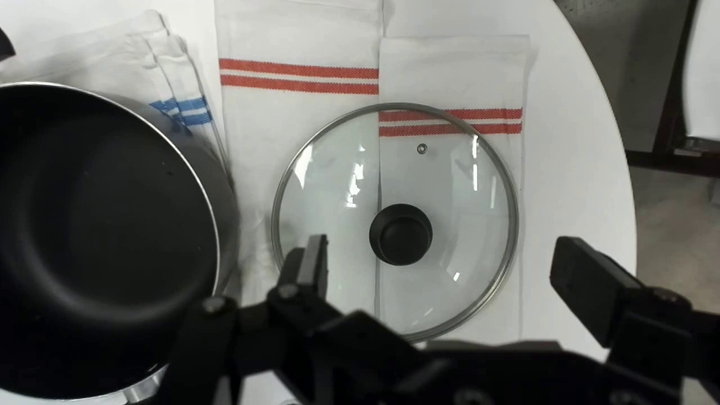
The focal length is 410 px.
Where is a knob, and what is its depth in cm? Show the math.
Location: (401, 234)
Edges: (369, 232), (432, 237)
Apparent size = √((432 - 369)² + (237 - 232)²) = 63 px
Physical size ≈ 5.9 cm
Depth = focal length · physical size / apparent size = 410 · 5.9 / 63 = 38.4 cm
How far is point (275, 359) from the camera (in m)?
0.114
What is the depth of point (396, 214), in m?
0.380
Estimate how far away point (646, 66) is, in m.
1.188
